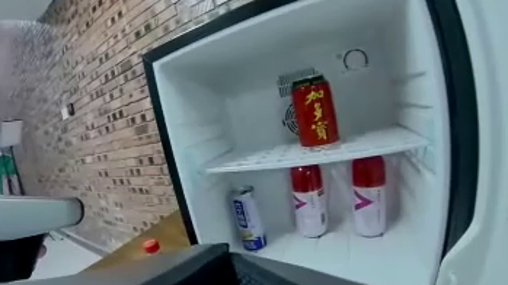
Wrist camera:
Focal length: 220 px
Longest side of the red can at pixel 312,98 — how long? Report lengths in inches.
4.1 in
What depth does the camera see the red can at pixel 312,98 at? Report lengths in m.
0.323 m
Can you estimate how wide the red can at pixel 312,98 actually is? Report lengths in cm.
6.0 cm
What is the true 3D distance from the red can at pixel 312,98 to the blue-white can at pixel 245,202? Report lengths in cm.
23.6 cm
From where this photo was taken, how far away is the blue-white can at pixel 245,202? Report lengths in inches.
16.7 in
